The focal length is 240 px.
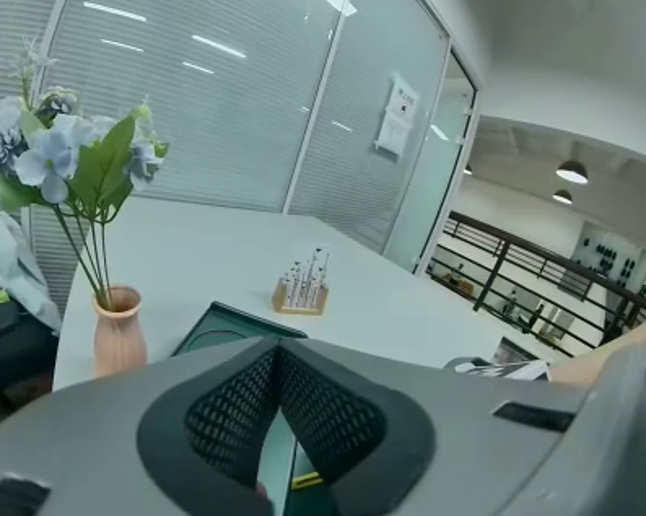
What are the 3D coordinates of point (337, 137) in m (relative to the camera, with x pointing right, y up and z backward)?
(0.093, 0.646, -1.227)

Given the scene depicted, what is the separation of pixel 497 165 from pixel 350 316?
4708 millimetres

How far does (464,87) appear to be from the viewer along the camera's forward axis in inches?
78.49

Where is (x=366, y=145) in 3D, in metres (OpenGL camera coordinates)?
(0.285, 0.678, -1.404)

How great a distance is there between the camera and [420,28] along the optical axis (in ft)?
4.026

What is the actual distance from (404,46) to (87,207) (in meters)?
1.846

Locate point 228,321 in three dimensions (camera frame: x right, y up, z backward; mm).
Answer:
(-121, -86, -308)

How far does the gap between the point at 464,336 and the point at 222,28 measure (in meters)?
1.298

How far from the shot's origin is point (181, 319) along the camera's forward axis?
1.197 ft

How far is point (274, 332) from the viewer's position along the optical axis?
32.1cm

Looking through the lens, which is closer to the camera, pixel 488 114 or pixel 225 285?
pixel 225 285

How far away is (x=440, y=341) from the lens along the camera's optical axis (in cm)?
57.7

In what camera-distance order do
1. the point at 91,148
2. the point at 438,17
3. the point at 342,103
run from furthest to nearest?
the point at 438,17
the point at 342,103
the point at 91,148

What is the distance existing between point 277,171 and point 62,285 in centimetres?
106.9

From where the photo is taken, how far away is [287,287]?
1.602 feet

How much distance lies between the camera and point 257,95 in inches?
33.44

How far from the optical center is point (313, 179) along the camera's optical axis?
126.1 centimetres

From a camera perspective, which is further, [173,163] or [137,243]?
[173,163]

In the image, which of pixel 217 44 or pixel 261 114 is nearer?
pixel 217 44

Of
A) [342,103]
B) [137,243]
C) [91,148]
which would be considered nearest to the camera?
[91,148]

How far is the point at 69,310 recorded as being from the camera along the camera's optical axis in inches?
10.13

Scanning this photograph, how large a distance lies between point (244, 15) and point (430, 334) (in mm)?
1249

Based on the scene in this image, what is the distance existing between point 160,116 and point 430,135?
2014 millimetres
